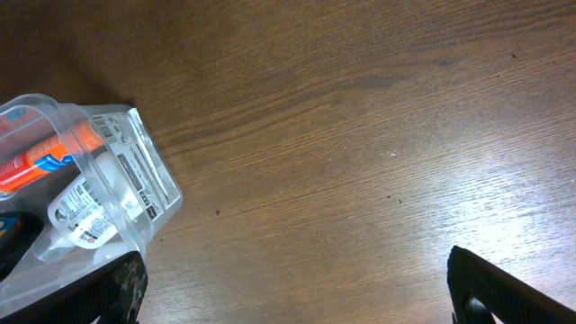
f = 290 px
Input: From this vantage point, how far off is the spot at pixel [415, 115] (cm)? Roughly is fine. Use a full sentence.
Output: In this image, the depth of the spot at pixel [415, 115] is roughly 25 centimetres.
Input: I'd like the distance from the camera to the spot at pixel [202, 126]. Answer in cm. Roughly is fine. Use a full sentence.
Output: Measured from the camera, the spot at pixel [202, 126] is 27 centimetres away.
Input: Find the distance between the spot at pixel [394, 242] and the camera. Answer in cm. Roughly is fine. Use a full sentence.
Output: The depth at the spot at pixel [394, 242] is 28 centimetres.
Input: the depth at the spot at pixel [250, 216] (cm)? Roughly is fine. Use a full sentence.
Output: From the look of it, the spot at pixel [250, 216] is 29 centimetres from the camera.
Input: Find the depth of the spot at pixel [236, 220]. Answer in cm. Roughly is fine. Use a full sentence.
Output: From the look of it, the spot at pixel [236, 220] is 29 centimetres from the camera.
Input: Could you estimate how far the spot at pixel [418, 170] is from the camera (cm)? Roughly is fine. Use a full sentence.
Output: From the lens, the spot at pixel [418, 170] is about 26 centimetres away.
Input: Does the gap between the lens and the spot at pixel [403, 206] exceed 20 centimetres?
Output: yep
